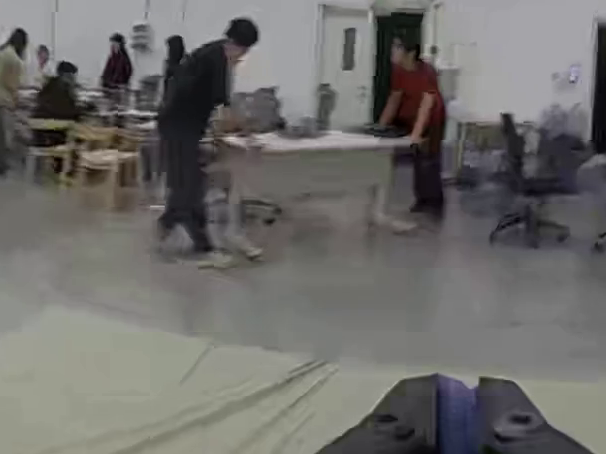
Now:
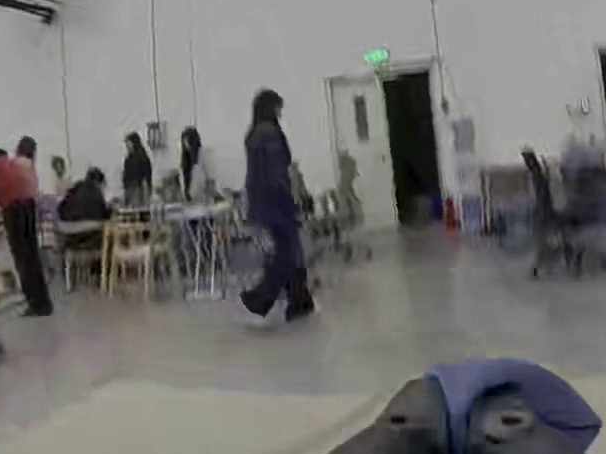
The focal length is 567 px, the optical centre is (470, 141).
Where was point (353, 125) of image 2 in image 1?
[339, 56]
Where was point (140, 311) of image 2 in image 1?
[100, 218]
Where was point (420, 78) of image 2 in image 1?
[414, 19]
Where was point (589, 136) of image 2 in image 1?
[572, 105]
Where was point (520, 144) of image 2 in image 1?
[501, 107]
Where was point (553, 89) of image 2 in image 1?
[546, 52]
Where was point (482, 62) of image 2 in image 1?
[479, 12]
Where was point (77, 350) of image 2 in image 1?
[34, 252]
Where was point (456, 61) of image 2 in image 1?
[453, 8]
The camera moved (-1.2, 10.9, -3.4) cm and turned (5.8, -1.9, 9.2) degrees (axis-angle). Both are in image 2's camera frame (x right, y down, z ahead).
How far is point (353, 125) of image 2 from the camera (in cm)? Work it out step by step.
In image 1: (339, 56)
Lens distortion: small
With the camera's turn undone = (339, 56) rotated by (-5.8, 1.9, -9.2) degrees = (352, 134)
Shift in y = 134 - 125 = 9 px, too small to triangulate
Estimated depth ~ 710.8 cm
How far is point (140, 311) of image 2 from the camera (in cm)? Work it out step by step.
In image 1: (100, 218)
Lens distortion: too large to triangulate
Estimated depth ~ 410.1 cm
